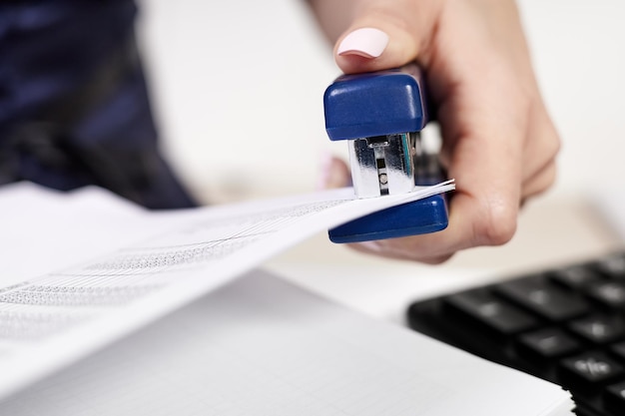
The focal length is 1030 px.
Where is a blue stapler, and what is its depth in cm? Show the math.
Location: (385, 152)
Edge pixels: (371, 74), (401, 235)
Apparent span = sqrt((401 - 371)**2 + (235 - 74)**2) = 164 px
Real span ~ 4.6 cm
Distance from the camera = focal length * real span / apparent span = 1030 * 4.6 / 164 = 28.9 cm
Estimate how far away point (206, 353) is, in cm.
30.5
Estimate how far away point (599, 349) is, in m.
0.33
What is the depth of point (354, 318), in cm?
32.1
